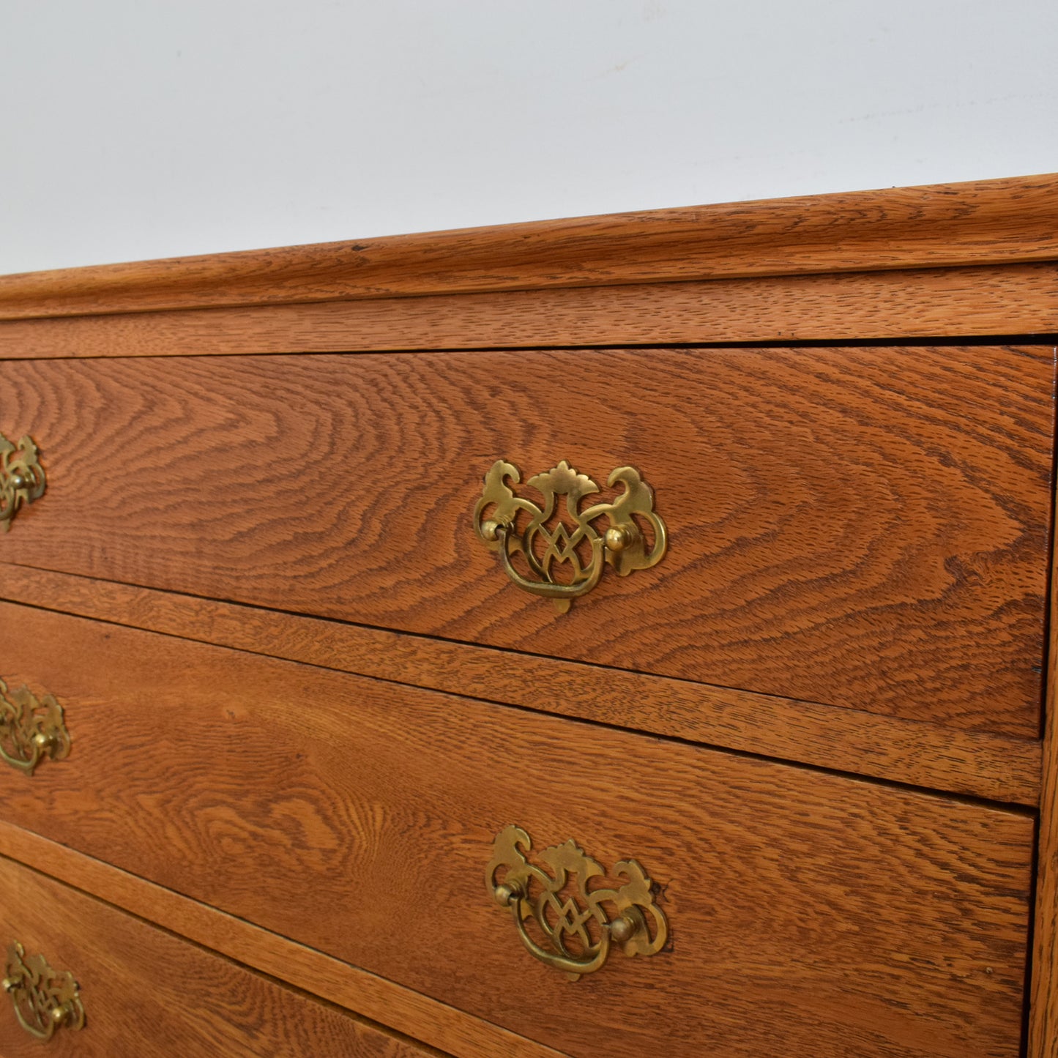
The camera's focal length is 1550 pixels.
[request] What distance is the surface at column 902, row 231 from the camera at?
[reply] 61 cm
[request] Determine whether the surface at column 170, row 769 is positioned farther from the camera than the tarnished brass hardware @ column 563, row 539. (yes/no)
[reply] yes
[request] What's the distance to the surface at column 837, row 537 from the camera position?
[reply] 64 cm
[request] Checking: how far is the surface at column 643, row 293 from my camera right now?
[reply] 68 cm
[request] The surface at column 837, row 537 is how far from the tarnished brass hardware @ column 563, row 539?
[reply] 13 cm
[request] Tell me how far it is between the surface at column 643, row 293 and the surface at column 902, row 231.
[reply] 12 cm
